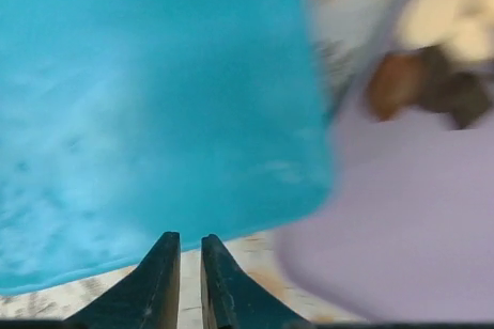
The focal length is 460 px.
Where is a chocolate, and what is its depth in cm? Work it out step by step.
Position in the image: (394, 87)
Opposite edges: (378, 118), (409, 56)
Span in the image = √((409 − 378)² + (118 − 56)²) = 69 px
Physical span ≈ 3.6 cm
Distance = focal length × physical span / span in the image = 460 × 3.6 / 69 = 24.0 cm
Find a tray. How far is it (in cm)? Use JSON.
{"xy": [95, 58], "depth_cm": 19.8}
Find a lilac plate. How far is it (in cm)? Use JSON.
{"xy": [469, 231], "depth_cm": 29.0}
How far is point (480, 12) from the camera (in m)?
0.25
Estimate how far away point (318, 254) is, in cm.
28.8
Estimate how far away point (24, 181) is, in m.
0.21
